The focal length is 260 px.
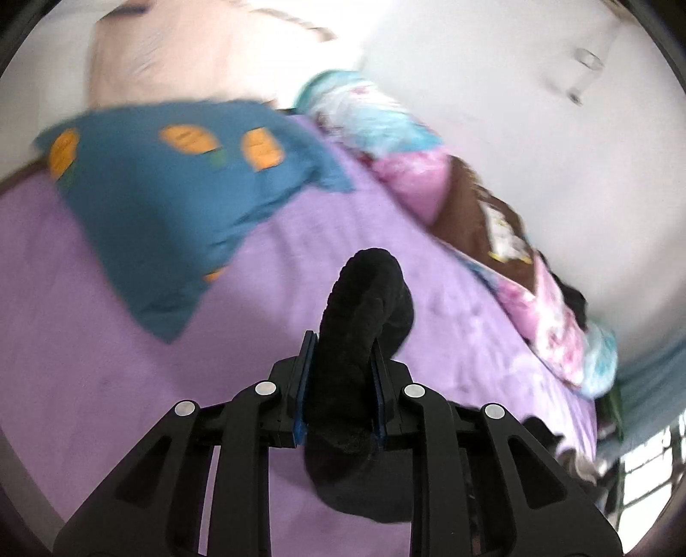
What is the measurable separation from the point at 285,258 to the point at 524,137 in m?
1.08

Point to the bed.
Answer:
(107, 342)

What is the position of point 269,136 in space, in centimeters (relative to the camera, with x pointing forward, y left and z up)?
(47.0, 14.0, 29.3)

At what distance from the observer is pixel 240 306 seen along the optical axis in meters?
0.34

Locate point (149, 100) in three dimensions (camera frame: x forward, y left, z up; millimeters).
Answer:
(310, 351, 336)

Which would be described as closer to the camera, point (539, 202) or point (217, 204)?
point (217, 204)

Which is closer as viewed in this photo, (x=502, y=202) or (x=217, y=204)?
(x=217, y=204)

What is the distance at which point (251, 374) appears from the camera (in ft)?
0.98

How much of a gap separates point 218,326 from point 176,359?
70 millimetres

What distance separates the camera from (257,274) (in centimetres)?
38.7

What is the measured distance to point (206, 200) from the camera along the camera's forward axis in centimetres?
33.1

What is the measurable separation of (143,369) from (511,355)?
2.825ft

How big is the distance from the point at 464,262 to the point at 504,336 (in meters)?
0.27

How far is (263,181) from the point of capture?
0.43 metres

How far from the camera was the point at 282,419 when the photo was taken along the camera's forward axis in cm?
6.7

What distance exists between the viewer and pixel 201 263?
318mm

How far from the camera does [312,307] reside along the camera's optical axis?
40.5 centimetres

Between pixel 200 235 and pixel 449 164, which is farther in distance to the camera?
pixel 449 164
